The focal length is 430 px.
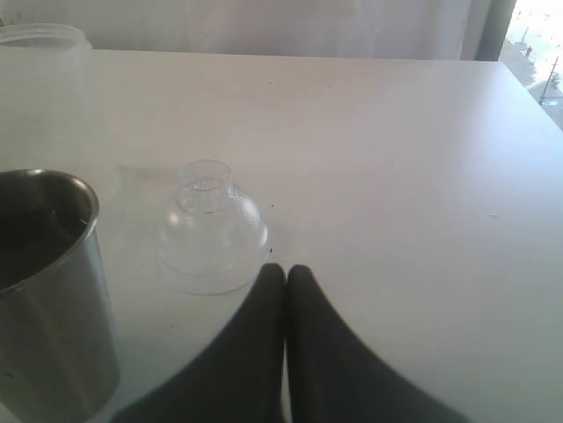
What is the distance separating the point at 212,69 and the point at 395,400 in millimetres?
678

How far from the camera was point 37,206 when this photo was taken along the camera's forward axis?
23.5cm

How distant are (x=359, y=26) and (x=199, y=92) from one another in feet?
1.040

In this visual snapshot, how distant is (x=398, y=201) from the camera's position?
1.365ft

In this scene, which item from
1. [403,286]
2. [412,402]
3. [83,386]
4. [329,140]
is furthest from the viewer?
[329,140]

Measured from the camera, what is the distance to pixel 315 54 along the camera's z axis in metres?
0.784

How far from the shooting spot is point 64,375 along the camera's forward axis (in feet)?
0.721

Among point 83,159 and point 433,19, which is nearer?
point 83,159

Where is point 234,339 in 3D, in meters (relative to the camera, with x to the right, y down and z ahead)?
(-0.009, 0.027, 0.081)

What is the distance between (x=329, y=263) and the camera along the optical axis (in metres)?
0.350

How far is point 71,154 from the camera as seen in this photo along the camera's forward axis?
363mm

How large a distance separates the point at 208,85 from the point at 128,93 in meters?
0.113

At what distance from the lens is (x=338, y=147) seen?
495 mm

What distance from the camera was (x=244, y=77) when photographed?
66.6 centimetres

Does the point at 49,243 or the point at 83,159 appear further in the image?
the point at 83,159

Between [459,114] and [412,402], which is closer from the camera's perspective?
[412,402]

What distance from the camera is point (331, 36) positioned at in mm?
763

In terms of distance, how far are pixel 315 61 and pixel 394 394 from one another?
2.293 feet

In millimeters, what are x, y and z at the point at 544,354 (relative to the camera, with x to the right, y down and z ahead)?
(172, 105, 285)

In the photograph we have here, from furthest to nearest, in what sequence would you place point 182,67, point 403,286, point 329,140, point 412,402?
point 182,67 → point 329,140 → point 403,286 → point 412,402

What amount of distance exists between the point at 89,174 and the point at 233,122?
0.678ft

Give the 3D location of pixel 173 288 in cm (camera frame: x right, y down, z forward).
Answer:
(-8.1, 7.2, 33.0)

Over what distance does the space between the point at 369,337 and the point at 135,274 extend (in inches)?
7.21
